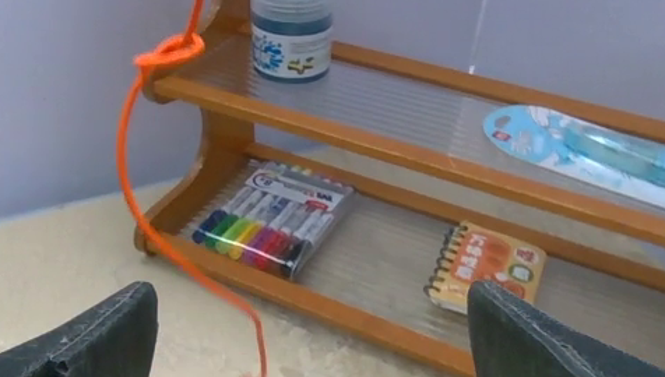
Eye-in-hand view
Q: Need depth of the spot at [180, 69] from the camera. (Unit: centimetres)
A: 50
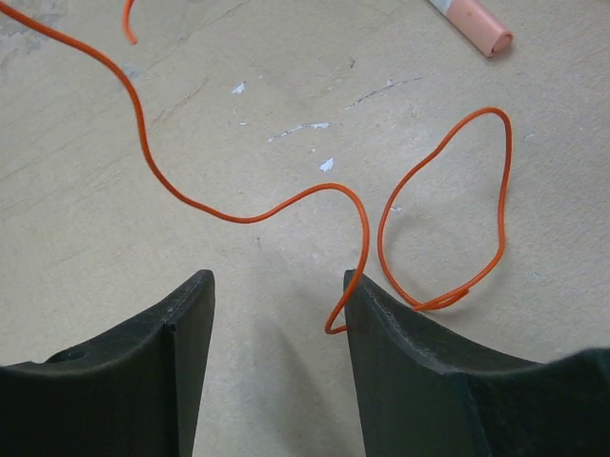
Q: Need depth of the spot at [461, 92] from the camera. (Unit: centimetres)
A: 18
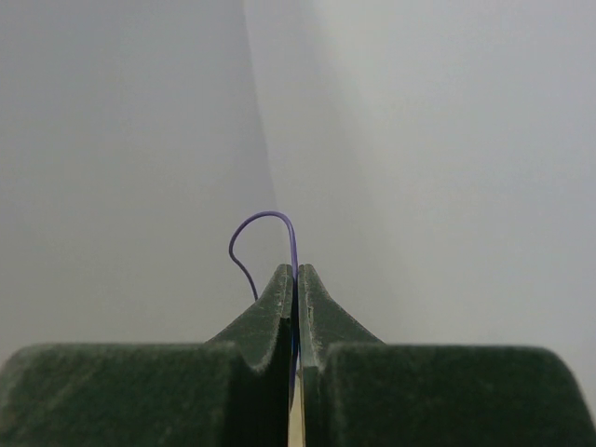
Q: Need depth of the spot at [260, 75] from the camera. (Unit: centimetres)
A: 71
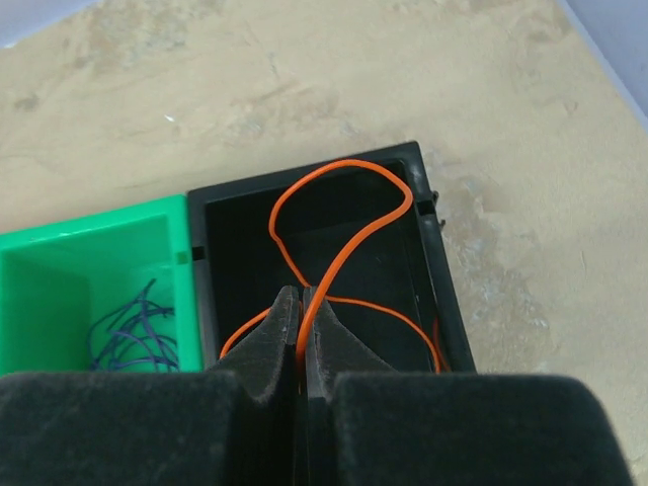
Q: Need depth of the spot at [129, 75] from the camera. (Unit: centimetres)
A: 35
